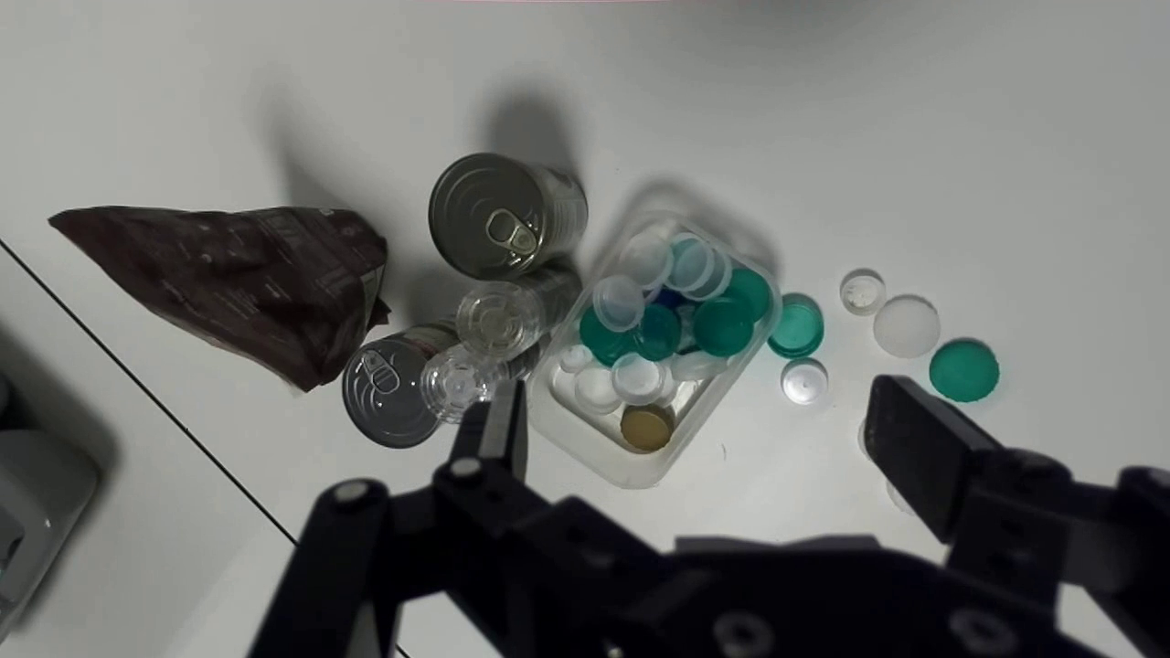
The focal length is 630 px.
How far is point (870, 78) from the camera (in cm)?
39.9
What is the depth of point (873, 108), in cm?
40.2
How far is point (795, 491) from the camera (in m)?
0.46
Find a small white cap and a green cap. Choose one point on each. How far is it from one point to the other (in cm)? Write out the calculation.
Small white cap: pixel (802, 377), depth ≈ 44.2 cm
Green cap: pixel (964, 366), depth ≈ 41.3 cm
Gap across the image ≈ 9.7 cm
Depth gap = 44.2 − 41.3 = 2.9 cm
Distance = √(gap across the image² + depth gap²) = √(9.7² + 2.9²) = 10.1 cm
